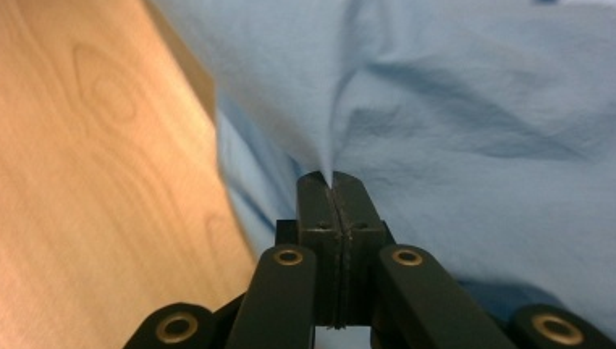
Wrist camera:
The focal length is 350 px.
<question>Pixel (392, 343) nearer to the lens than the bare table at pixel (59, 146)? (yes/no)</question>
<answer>yes</answer>
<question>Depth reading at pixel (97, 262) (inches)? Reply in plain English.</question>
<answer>From the lens, pixel (97, 262) is about 5 inches away.</answer>
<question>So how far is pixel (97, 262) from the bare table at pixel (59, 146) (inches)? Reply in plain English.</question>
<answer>The distance separating pixel (97, 262) and the bare table at pixel (59, 146) is roughly 2 inches.</answer>
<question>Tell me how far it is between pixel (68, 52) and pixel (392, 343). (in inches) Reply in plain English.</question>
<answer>The segment joining pixel (68, 52) and pixel (392, 343) has a length of 7 inches.</answer>
